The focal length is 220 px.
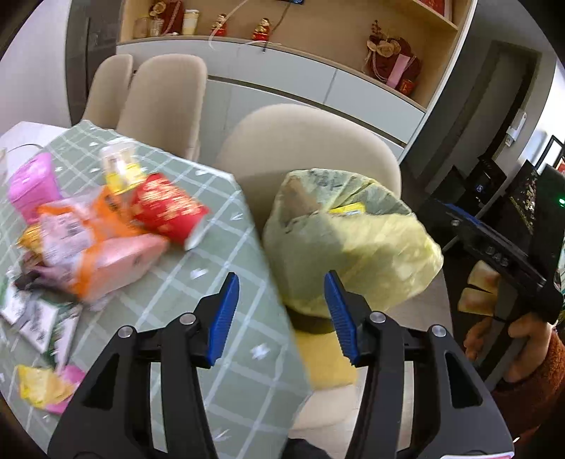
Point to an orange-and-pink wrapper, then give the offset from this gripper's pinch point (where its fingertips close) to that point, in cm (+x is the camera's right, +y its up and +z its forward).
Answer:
[102,247], offset (-15.7, 1.5, 1.3)

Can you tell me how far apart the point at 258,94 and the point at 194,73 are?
0.987 feet

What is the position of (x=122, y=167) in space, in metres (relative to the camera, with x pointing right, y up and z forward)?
(-0.206, 0.076, 0.220)

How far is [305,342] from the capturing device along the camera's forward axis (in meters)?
0.401

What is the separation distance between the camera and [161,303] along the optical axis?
19.0 centimetres

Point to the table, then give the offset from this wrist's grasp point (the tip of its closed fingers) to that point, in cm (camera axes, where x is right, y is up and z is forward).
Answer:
[250,321], offset (-3.0, -6.3, 7.4)

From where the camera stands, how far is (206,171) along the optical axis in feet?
1.114

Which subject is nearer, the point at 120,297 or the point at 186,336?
the point at 186,336

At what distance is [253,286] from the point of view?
233 millimetres

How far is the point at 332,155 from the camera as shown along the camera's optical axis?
1.265 feet

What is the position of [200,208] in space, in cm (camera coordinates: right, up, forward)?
(-8.7, 1.9, 22.3)

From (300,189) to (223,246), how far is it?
12.7 centimetres

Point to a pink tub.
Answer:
[34, 185]

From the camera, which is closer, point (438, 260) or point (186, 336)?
point (186, 336)

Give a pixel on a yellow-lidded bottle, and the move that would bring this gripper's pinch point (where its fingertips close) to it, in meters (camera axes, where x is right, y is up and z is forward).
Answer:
(118,166), offset (-0.209, 0.111, 0.086)

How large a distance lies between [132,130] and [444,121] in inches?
113.43

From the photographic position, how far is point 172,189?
0.218 m

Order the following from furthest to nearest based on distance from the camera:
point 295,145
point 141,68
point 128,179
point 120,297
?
point 141,68 → point 295,145 → point 128,179 → point 120,297

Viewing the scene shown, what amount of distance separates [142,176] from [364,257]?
12.10 inches

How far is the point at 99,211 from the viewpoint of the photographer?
19.2cm

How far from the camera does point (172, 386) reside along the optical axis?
0.141ft
